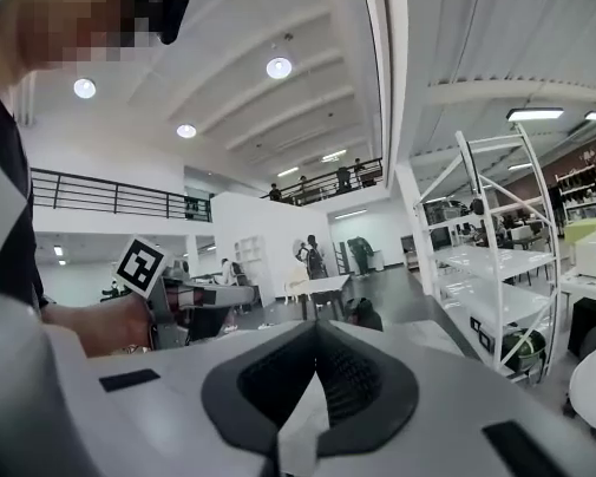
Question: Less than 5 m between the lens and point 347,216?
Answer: no

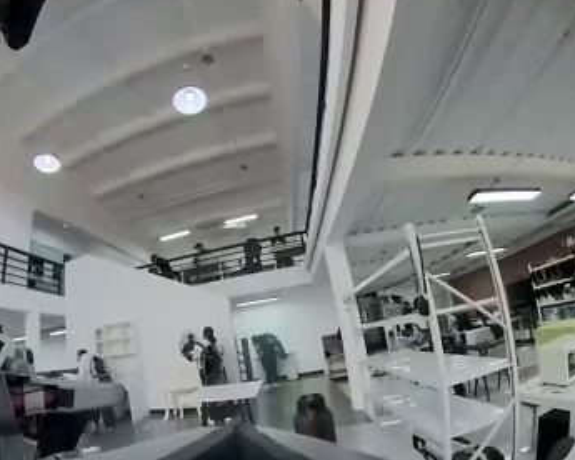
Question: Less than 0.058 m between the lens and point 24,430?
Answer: no

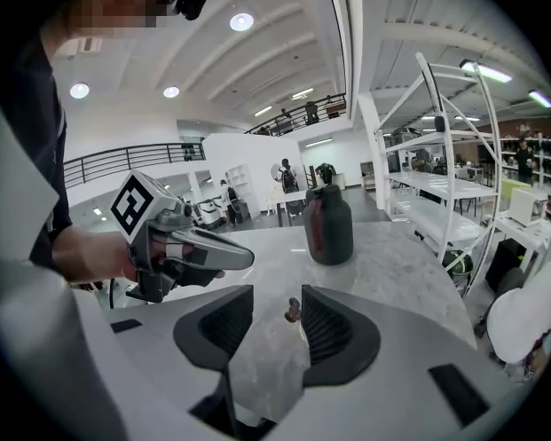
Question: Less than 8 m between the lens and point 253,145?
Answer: yes

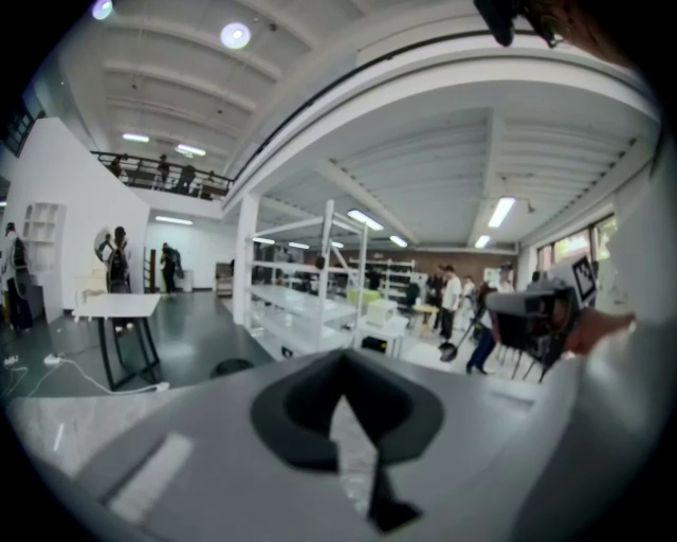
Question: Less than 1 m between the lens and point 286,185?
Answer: no

